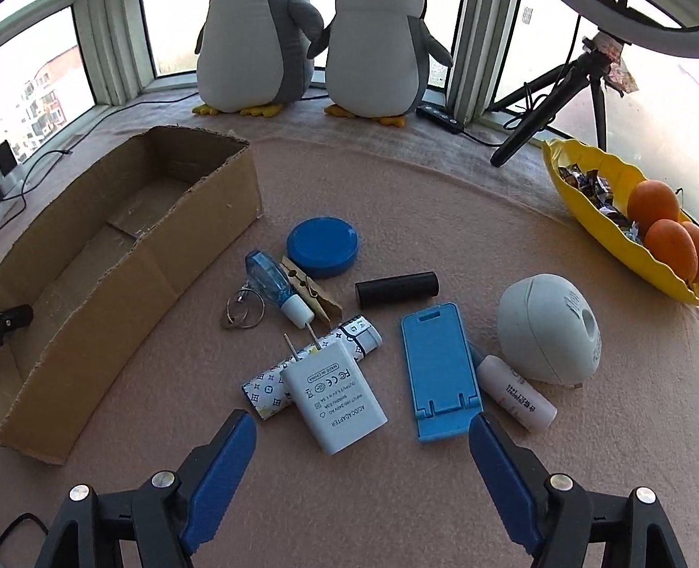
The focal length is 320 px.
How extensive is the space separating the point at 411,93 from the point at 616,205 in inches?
11.27

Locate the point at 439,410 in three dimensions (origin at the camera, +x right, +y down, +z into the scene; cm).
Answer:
(4.7, 6.5, 15.6)

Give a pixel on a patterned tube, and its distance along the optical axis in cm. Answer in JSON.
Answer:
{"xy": [269, 392], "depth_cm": 16.0}

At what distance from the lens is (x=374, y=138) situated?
344 millimetres

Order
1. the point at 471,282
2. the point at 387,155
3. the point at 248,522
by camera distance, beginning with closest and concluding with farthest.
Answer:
the point at 248,522, the point at 471,282, the point at 387,155

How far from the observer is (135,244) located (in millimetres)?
150

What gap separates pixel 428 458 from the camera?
0.488 ft

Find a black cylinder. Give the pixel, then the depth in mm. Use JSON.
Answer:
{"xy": [397, 288], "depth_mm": 199}

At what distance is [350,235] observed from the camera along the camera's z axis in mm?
226

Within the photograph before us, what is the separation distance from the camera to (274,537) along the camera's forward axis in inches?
4.79

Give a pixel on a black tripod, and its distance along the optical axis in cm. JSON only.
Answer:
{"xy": [560, 99], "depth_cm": 25.0}

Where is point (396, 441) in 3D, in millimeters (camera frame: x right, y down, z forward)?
(24, 82, 155)

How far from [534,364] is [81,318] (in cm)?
24.4

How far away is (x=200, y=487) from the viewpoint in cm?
6.3

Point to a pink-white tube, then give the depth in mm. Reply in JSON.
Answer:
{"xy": [518, 391], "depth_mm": 153}

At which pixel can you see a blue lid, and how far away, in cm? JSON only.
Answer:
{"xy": [323, 246], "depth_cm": 21.9}

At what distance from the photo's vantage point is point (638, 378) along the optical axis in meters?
0.17

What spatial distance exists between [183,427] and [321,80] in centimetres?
49.1

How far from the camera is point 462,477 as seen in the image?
0.464 feet

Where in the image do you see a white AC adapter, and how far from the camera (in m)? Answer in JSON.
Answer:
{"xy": [334, 391], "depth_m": 0.144}

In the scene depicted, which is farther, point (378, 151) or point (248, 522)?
point (378, 151)

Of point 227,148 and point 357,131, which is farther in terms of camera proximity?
point 357,131

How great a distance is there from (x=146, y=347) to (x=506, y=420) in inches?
9.10
